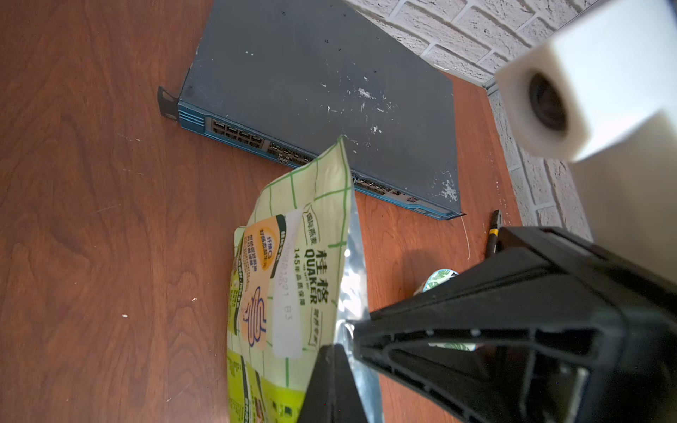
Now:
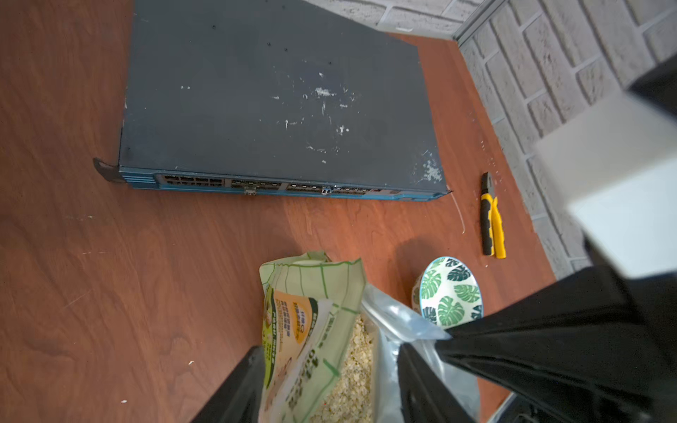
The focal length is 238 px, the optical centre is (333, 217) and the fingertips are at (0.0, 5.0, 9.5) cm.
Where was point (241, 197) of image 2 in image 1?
[273, 164]
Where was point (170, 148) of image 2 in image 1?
[225, 98]
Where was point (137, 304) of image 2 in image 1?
[159, 229]
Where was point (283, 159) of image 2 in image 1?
[319, 138]
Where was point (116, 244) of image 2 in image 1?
[154, 170]
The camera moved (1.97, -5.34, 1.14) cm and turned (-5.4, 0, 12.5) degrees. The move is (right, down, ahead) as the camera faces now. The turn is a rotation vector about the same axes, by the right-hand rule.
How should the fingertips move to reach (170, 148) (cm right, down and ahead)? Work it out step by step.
Same point in image 1: (225, 98)
Lens distortion: small, but non-square pixels can throw off triangulation
Depth by eye ~ 24.4 cm
Right of the camera ~ -16.8 cm
Down from the camera ~ -6.7 cm
Offset = (right, down, depth) - fingertips = (-16.8, -6.7, 24.4) - (0.0, 5.0, 9.5) = (-16.8, -11.7, 14.9) cm
Would closing now pinch that exact spot? no
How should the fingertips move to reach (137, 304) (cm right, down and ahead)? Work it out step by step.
Same point in image 1: (159, 229)
Lens distortion: small, but non-square pixels can throw off triangulation
Depth by eye ~ 23.8 cm
Right of the camera ~ -19.7 cm
Down from the camera ~ 8.1 cm
Offset = (right, down, depth) - fingertips = (-19.7, 8.1, 23.8) - (0.0, 5.0, 9.5) = (-19.7, 3.1, 14.3) cm
Would closing now pinch that exact spot? no
